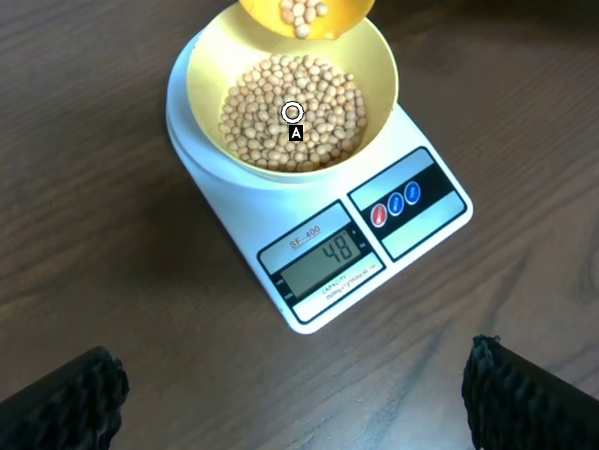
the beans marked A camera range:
25.9cm
